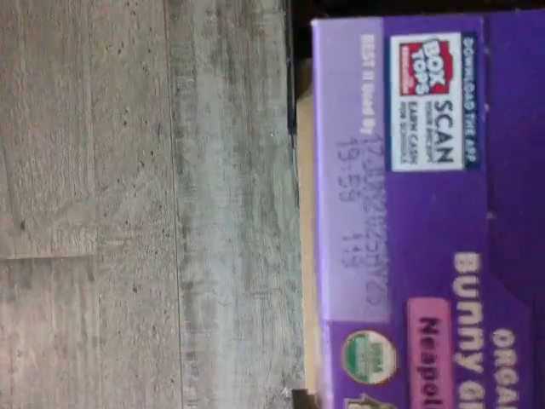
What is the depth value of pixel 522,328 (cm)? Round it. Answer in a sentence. From the viewpoint of this photo, pixel 522,328 is 9 cm away.
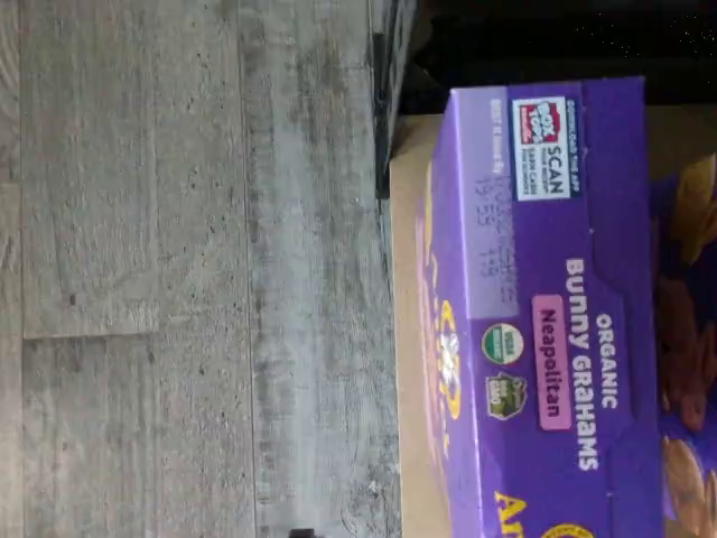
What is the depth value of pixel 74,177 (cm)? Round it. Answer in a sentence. From the viewpoint of this photo, pixel 74,177 is 44 cm away.
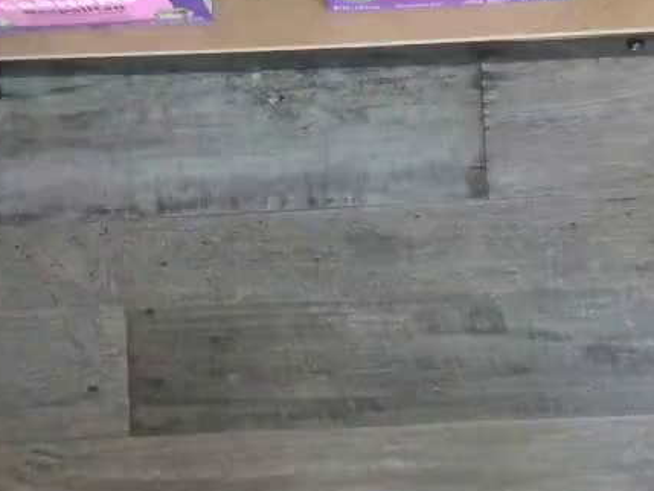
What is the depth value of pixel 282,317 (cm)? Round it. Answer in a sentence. From the viewpoint of this photo, pixel 282,317 is 60 cm away.
